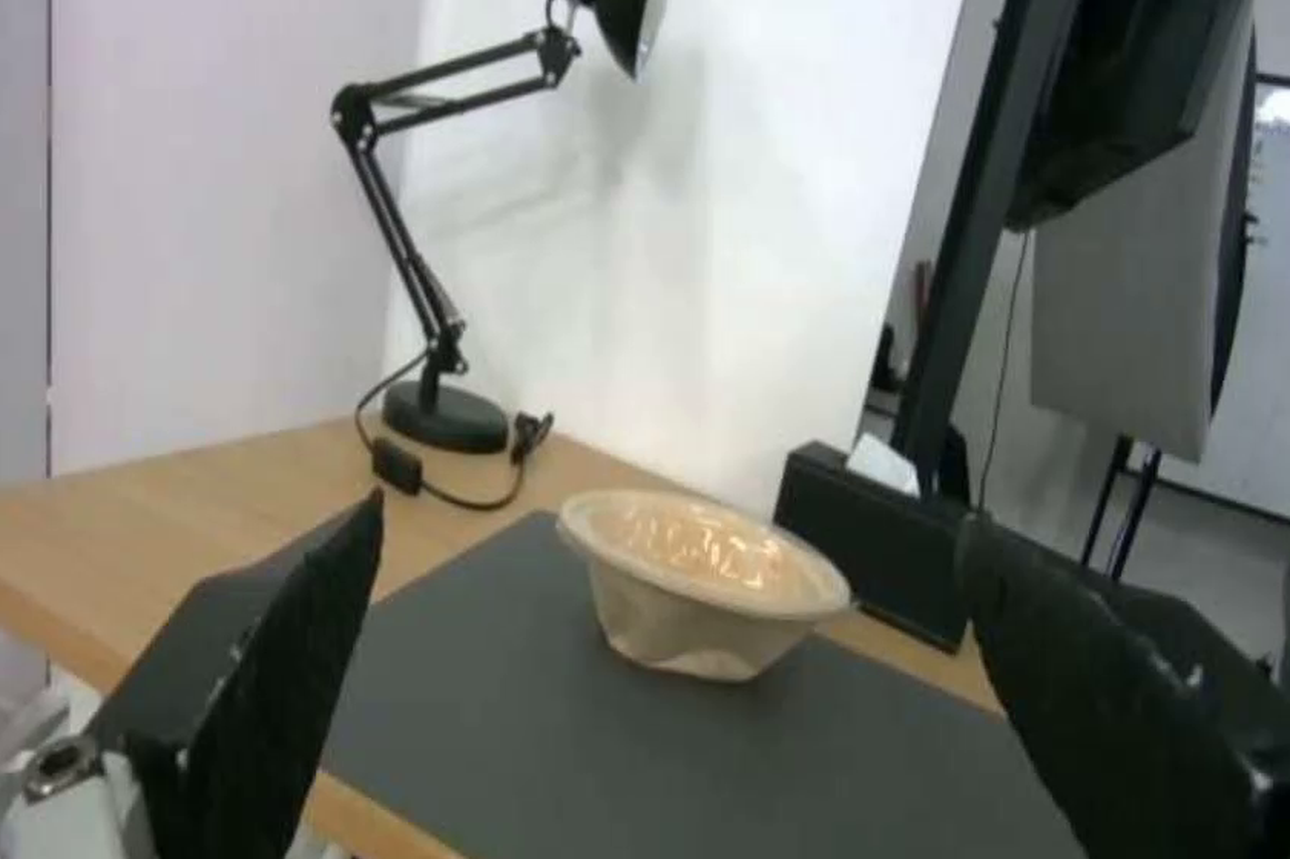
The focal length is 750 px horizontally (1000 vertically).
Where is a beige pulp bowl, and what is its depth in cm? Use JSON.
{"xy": [704, 591], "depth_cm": 47.3}
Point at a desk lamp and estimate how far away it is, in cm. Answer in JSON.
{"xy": [439, 414], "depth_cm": 83.7}
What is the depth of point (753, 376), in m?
0.928
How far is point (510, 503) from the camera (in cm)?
74.1
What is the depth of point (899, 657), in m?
0.677
